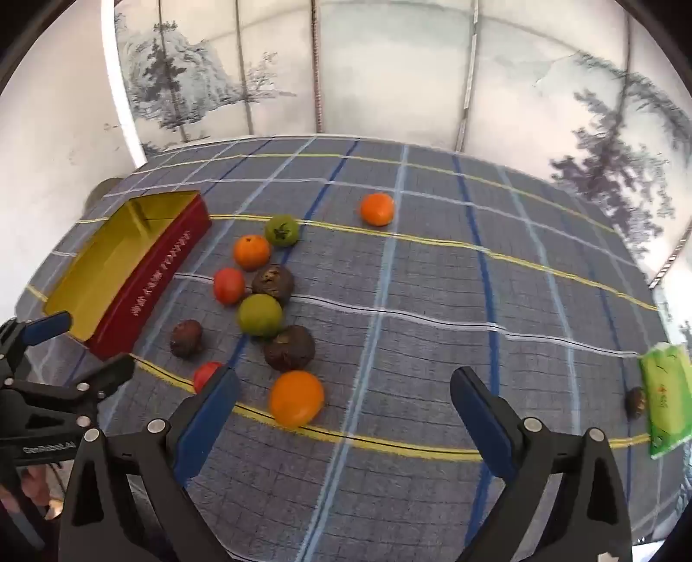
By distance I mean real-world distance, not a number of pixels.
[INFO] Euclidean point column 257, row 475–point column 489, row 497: 6.4 inches
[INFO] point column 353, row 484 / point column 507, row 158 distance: 36.4 inches
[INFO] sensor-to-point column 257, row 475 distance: 5.7 inches
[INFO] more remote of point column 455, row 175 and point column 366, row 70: Point column 366, row 70
